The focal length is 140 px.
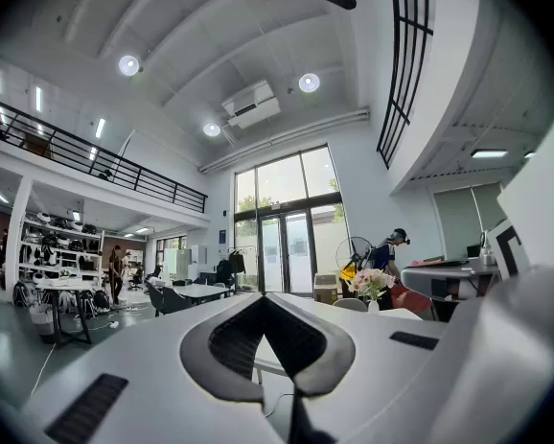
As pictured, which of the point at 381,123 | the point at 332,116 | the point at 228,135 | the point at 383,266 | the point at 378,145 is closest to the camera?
the point at 383,266

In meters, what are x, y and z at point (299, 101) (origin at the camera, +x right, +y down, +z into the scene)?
(0.788, -3.872, 3.843)

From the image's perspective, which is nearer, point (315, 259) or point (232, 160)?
point (315, 259)

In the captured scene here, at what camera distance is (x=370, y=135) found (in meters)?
3.49

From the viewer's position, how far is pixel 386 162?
310.6 centimetres

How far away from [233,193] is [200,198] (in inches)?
52.29

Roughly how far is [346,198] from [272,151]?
111.02 inches

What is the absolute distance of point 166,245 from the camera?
608.0 cm

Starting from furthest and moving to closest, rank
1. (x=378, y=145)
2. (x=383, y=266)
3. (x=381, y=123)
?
(x=378, y=145)
(x=381, y=123)
(x=383, y=266)

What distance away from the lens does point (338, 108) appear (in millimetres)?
3699

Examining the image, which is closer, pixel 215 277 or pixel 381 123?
pixel 381 123

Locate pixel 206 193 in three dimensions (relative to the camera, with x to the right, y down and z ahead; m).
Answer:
(-2.837, -1.173, 5.387)

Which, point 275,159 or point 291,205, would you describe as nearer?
point 291,205

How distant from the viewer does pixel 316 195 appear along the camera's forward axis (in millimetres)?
4115

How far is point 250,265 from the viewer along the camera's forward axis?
441.9 centimetres

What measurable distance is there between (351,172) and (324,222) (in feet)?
5.02

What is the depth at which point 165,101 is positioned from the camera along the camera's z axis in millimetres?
3026

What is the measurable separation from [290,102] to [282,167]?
2.19 meters

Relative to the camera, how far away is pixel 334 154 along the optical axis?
151.18 inches

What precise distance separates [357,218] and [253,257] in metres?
3.16

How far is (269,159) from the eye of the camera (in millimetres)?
4857

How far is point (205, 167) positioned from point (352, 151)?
5.09 metres

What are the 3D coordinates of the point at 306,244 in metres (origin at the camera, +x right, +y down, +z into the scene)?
(0.811, 0.610, 3.958)
